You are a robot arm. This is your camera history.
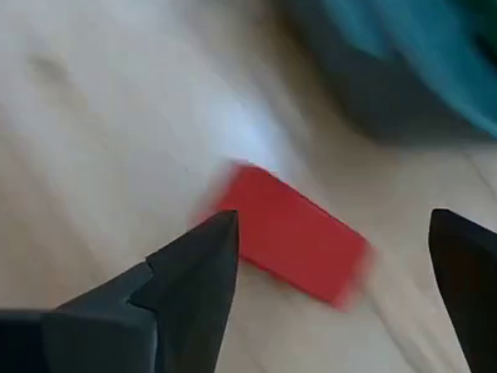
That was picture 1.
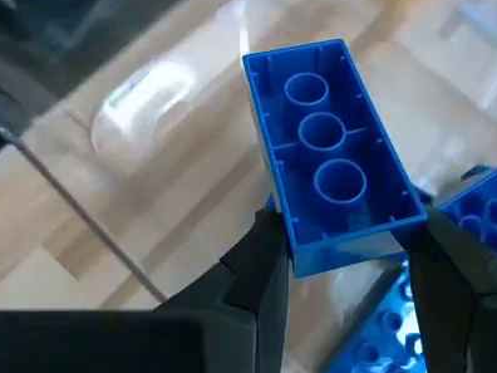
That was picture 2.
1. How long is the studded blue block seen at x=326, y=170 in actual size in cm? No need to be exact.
6
